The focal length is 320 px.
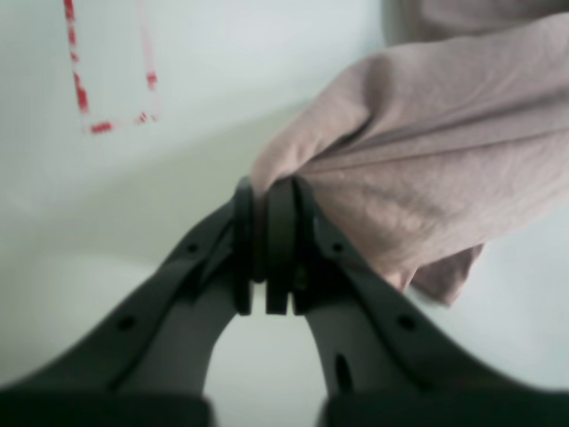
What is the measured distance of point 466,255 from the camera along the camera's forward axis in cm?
24.3

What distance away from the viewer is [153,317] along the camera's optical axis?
0.062m

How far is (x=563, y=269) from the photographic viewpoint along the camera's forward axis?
0.236 meters

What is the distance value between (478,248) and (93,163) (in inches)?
13.19

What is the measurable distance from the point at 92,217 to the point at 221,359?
6.87 inches

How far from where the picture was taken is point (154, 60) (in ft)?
0.995

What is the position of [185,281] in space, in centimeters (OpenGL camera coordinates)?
(-2.3, -1.6, -7.3)

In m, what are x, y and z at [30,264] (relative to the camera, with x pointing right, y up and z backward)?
(-0.240, -0.048, -0.291)

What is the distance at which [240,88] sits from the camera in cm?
29.0

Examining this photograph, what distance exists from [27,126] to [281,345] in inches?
12.77

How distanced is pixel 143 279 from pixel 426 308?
234 millimetres

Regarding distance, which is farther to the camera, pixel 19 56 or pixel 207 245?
pixel 19 56

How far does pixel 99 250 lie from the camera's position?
0.941 ft

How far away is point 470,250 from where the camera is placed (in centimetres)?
24.3

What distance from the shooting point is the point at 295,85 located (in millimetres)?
283

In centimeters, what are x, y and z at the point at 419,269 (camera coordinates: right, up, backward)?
(10.2, -4.2, -24.8)

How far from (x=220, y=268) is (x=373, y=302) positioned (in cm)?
4.0

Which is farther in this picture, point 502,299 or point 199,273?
point 502,299

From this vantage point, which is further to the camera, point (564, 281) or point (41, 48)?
point (41, 48)

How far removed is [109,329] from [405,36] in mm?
304

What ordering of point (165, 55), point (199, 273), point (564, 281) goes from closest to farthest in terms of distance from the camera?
point (199, 273) → point (564, 281) → point (165, 55)

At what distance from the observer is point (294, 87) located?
0.283m

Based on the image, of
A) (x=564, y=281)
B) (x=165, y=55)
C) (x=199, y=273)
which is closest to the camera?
(x=199, y=273)
